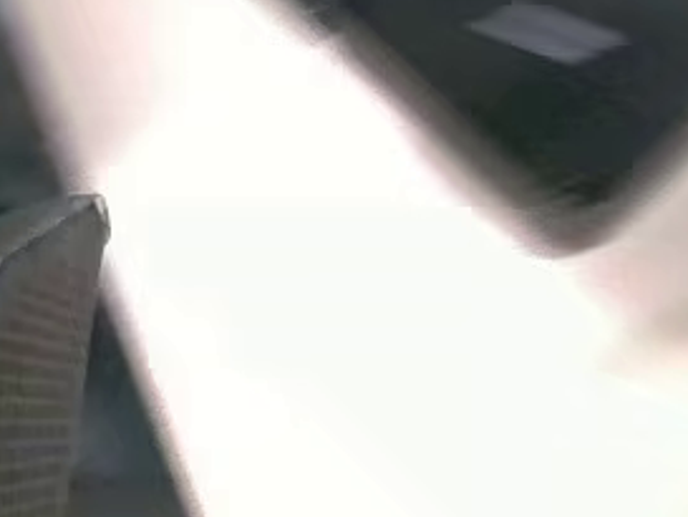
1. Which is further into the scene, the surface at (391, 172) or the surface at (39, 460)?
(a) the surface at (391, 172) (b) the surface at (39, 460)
a
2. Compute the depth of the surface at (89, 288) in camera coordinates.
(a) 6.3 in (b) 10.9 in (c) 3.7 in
c
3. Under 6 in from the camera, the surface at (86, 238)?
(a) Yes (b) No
a
